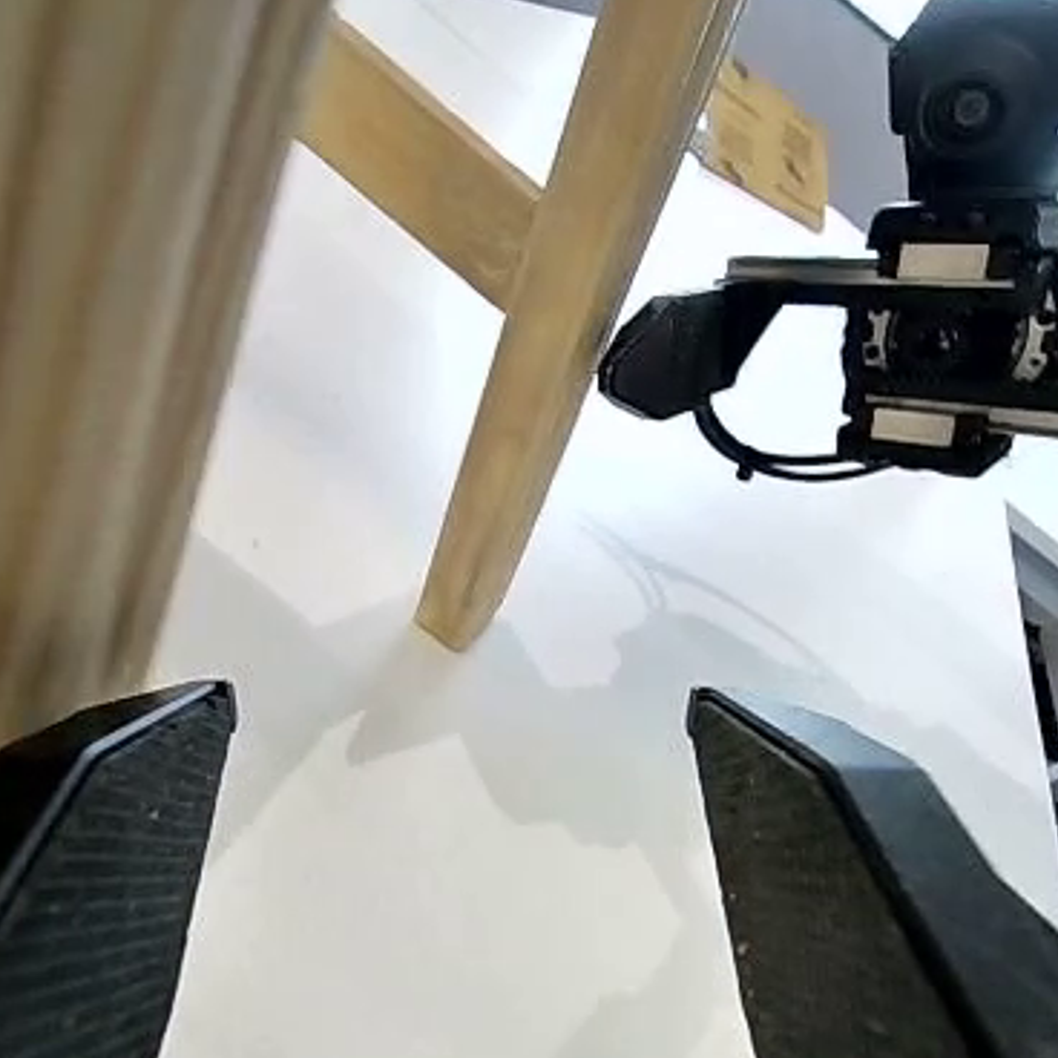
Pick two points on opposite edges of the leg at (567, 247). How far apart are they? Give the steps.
Physical size ~ 2.5 cm
Endpoints: (531, 235), (634, 270)
Apparent size = sqrt((634 - 531)**2 + (270 - 235)**2) = 109 px
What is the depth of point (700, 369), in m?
0.26
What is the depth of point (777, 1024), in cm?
7.9
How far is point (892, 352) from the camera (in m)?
0.25
